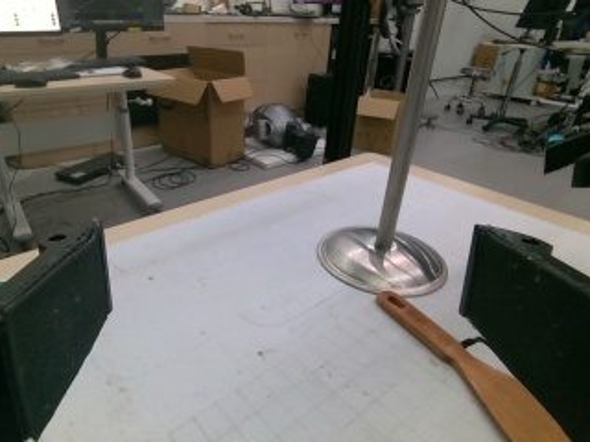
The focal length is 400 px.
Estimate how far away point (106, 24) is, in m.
1.742
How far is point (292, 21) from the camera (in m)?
3.191
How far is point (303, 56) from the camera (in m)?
3.395
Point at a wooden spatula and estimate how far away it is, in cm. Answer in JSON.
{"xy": [526, 422], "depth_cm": 28.7}
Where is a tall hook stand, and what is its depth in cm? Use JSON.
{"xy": [378, 260], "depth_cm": 46.7}
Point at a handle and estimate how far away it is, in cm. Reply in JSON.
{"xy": [439, 341], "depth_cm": 34.8}
